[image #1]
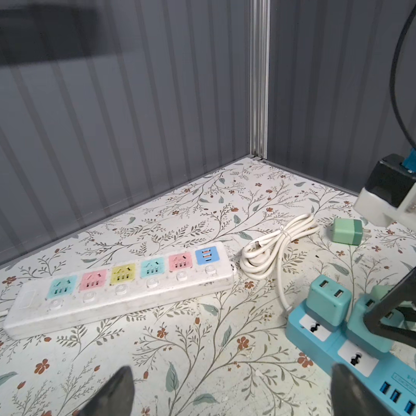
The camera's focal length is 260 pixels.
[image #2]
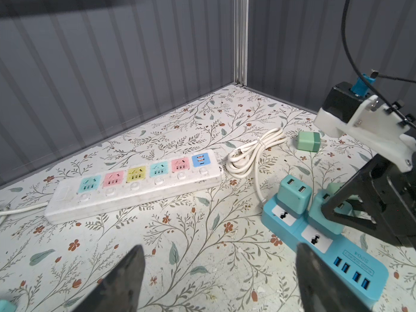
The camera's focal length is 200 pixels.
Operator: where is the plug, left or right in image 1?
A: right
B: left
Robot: A
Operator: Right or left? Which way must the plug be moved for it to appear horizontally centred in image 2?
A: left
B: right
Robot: A
